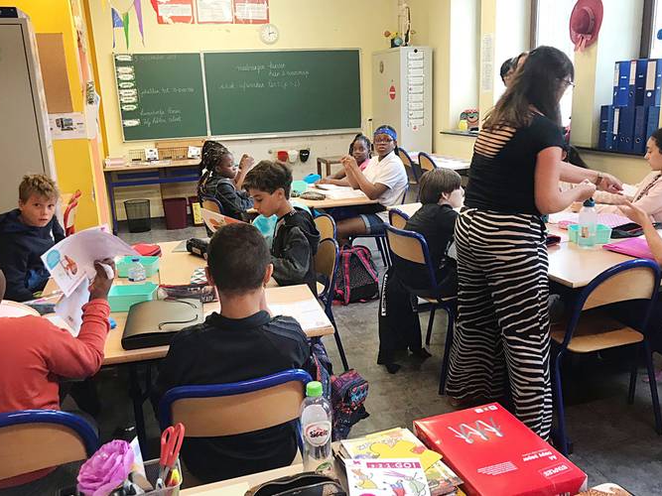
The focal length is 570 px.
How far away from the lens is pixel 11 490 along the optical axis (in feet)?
5.29

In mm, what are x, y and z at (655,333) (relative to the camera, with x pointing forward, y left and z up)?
(2511, -1450, -384)

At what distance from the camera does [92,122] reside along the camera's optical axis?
17.6ft

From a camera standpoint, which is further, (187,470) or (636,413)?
(636,413)

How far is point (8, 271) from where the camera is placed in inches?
112

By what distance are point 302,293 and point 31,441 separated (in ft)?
3.92

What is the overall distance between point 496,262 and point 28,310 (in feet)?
5.62

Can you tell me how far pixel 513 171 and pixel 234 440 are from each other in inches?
53.0

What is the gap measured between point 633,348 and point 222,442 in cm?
249

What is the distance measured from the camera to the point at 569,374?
3.00 m

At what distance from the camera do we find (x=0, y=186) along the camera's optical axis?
3665 millimetres

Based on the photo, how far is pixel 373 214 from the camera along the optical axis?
4.57 metres

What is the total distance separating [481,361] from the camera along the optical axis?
2.58m

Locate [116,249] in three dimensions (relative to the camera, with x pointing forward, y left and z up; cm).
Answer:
(188, 71, 0)

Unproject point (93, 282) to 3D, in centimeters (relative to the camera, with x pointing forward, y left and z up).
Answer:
(184, 76, -11)

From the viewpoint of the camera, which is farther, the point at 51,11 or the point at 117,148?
the point at 117,148

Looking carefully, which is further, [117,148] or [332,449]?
[117,148]

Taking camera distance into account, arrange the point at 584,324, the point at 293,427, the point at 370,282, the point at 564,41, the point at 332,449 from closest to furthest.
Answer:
1. the point at 332,449
2. the point at 293,427
3. the point at 584,324
4. the point at 370,282
5. the point at 564,41

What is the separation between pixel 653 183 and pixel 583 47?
81.0 inches

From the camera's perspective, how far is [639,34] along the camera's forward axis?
4.65 m

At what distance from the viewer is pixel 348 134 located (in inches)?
313

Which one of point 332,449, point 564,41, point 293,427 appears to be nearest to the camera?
point 332,449

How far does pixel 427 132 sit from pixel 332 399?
592 centimetres
